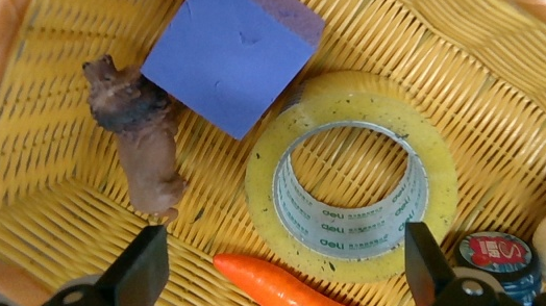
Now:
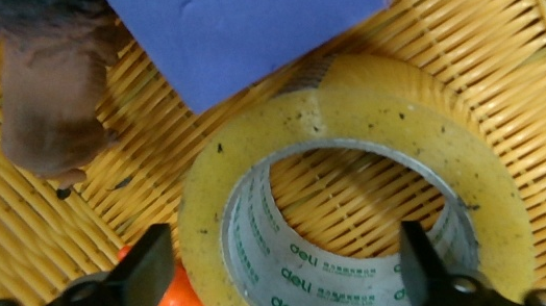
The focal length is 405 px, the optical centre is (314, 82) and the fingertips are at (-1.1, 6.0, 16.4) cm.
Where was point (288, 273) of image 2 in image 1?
[326, 226]
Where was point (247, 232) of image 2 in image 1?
[291, 206]
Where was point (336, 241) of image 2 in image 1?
[352, 200]
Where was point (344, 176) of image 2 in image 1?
[340, 155]
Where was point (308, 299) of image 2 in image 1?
[344, 236]
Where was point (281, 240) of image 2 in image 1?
[315, 209]
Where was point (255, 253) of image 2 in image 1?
[301, 218]
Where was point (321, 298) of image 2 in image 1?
[352, 233]
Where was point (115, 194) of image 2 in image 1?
[196, 224]
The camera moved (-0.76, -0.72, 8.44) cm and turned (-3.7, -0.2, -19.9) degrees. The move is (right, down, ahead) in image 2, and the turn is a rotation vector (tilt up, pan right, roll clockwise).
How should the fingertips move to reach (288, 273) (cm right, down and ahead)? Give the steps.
Match in image 1: (326, 226)
Lens distortion: small
With the camera's turn undone = (326, 226) rotated by (3.7, 0.2, 19.9) degrees = (283, 193)
Shift in y = 193 - 273 = -80 px
Pixels from centre = 193 - 82 = 111 px
Depth = (focal length · move down - pixels from centre · move ahead) / shift = (405 · (-0.72) - 111 · 8.44) / (-80) = (-291.6 - 936.84) / (-80) = -1228.44 / (-80) = 15.4 cm
Right of the camera = (x - centre x) · depth / focal length = (288 - 314) · 15.4 / 405 = -1.0 cm
Down from the camera = (y - centre y) · depth / focal length = (273 - 82) · 15.4 / 405 = 7.3 cm
Offset = (right, down, depth) - fingertips = (-1.0, 7.3, 15.4) - (-1.1, 6.0, 16.4) = (0.1, 1.3, -1.0) cm
Between the fingers? maybe
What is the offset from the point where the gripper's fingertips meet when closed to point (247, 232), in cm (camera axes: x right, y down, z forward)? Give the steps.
Match in image 1: (291, 206)
Lens distortion: small
With the camera's turn undone = (291, 206) rotated by (3.7, 0.2, 19.9) degrees = (257, 164)
Shift in y = 164 - 232 = -68 px
Pixels from centre = 164 - 82 = 82 px
Depth = (focal length · move down - pixels from centre · move ahead) / shift = (405 · (-0.72) - 82 · 8.44) / (-68) = (-291.6 - 692.08) / (-68) = -983.68 / (-68) = 14.5 cm
Right of the camera = (x - centre x) · depth / focal length = (247 - 314) · 14.5 / 405 = -2.4 cm
Down from the camera = (y - centre y) · depth / focal length = (232 - 82) · 14.5 / 405 = 5.4 cm
Offset = (right, down, depth) - fingertips = (-2.4, 5.4, 14.5) - (-1.1, 6.0, 16.4) = (-1.3, -0.6, -1.9) cm
Between the fingers? yes
